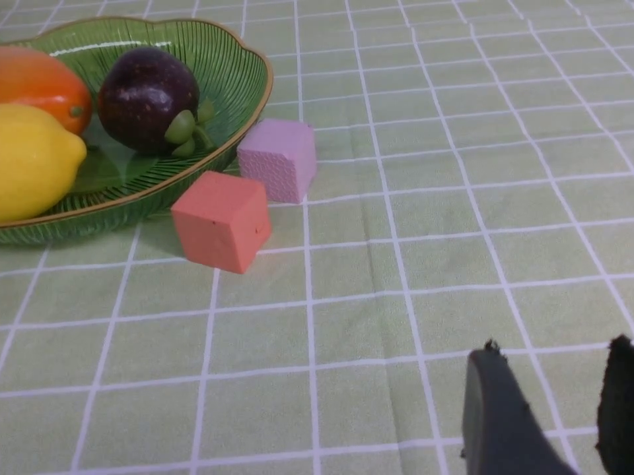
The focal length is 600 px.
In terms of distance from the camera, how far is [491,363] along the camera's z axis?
0.364ft

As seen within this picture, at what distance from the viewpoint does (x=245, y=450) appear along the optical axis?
0.243m

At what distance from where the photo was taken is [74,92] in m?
0.373

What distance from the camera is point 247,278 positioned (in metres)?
0.314

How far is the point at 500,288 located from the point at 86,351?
0.672ft

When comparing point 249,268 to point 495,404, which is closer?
point 495,404

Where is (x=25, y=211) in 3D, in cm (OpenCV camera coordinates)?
(-15.7, -1.4, 32.1)

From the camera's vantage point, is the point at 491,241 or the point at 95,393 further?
the point at 491,241

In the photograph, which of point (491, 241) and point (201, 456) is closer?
point (201, 456)

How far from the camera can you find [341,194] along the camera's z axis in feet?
1.195

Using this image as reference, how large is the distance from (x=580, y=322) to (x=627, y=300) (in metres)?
0.029

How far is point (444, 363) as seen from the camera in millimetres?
270

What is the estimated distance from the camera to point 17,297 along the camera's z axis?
1.015ft

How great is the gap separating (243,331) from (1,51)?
25.6 cm

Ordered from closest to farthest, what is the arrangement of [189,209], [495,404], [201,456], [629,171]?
[495,404]
[201,456]
[189,209]
[629,171]

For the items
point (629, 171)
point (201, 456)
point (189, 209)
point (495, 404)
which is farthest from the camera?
point (629, 171)

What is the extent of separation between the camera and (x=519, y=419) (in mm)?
89

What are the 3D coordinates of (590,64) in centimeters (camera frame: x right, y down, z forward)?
(21.2, -13.4, 47.0)

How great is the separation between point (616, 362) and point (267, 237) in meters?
0.230

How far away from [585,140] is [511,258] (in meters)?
0.129

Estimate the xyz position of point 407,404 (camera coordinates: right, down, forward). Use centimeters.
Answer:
(3.9, 7.2, 25.6)

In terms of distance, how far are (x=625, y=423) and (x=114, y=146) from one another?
0.367 metres

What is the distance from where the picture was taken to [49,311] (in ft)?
0.990
